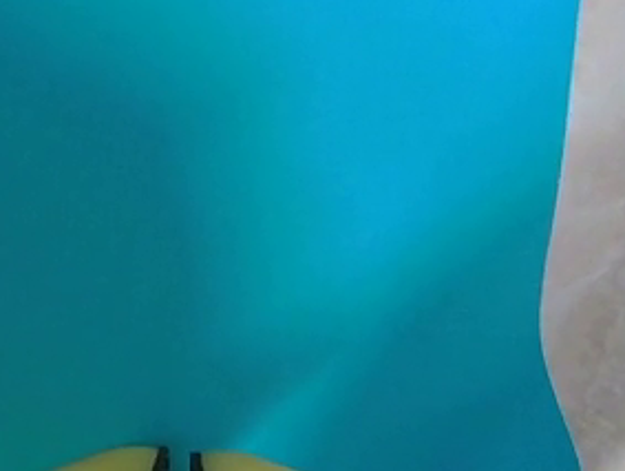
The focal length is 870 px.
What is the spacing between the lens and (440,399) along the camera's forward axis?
0.432 ft

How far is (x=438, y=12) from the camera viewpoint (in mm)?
97

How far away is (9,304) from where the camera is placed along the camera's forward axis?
0.234ft

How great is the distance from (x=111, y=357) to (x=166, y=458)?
0.041 feet

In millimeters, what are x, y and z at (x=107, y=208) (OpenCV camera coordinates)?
(-18, -2, 75)

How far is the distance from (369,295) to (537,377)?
0.056 metres

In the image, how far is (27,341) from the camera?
7.4 cm

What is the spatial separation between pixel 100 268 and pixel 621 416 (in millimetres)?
144

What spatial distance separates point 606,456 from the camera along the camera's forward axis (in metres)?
0.194

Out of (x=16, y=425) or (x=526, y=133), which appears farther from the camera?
(x=526, y=133)

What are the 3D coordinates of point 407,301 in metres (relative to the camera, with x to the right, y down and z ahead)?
(0.012, 0.008, 0.116)

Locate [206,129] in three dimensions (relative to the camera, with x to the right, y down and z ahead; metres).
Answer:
(-0.010, -0.010, 0.079)

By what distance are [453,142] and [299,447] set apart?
0.138 feet

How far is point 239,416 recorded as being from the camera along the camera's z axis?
100 millimetres

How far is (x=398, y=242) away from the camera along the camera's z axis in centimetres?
10.9

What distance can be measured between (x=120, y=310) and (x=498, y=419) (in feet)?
0.281

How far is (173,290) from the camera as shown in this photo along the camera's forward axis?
84 millimetres

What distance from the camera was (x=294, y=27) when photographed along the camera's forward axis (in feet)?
0.270

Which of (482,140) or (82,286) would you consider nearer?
(82,286)

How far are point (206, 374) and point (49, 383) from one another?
0.78 inches

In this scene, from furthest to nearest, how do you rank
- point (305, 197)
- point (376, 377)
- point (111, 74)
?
point (376, 377), point (305, 197), point (111, 74)

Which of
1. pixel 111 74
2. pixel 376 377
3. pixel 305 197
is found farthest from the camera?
pixel 376 377
